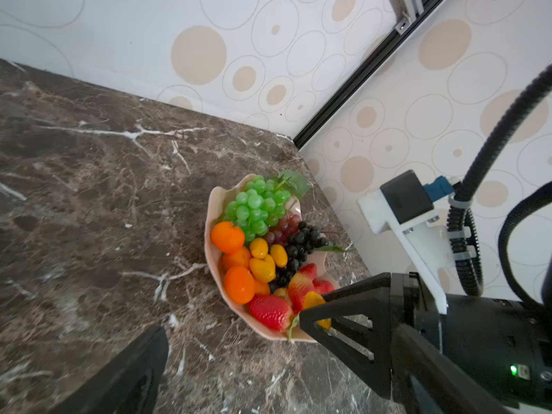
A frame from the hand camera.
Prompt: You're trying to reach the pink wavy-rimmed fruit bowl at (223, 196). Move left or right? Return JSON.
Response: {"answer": "left"}

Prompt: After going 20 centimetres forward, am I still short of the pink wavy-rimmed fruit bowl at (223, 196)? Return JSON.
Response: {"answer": true}

